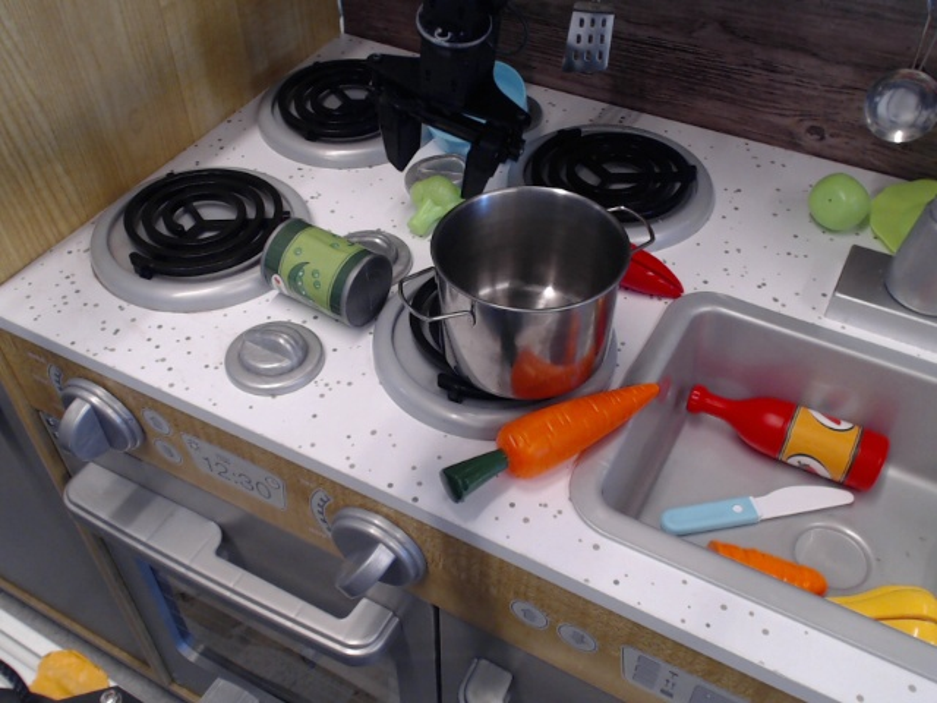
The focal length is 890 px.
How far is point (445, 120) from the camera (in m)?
0.522
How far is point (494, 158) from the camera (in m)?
0.519
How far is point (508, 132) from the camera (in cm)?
52.0
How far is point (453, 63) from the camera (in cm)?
47.9
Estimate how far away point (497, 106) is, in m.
0.505
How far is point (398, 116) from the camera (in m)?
0.525
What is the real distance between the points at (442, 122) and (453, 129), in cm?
0.7
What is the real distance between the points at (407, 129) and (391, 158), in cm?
2.1
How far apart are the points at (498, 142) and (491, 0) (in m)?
0.087
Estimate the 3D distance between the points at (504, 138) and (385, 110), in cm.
7.2
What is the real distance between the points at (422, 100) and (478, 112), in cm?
4.5
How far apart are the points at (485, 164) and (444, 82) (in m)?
0.054
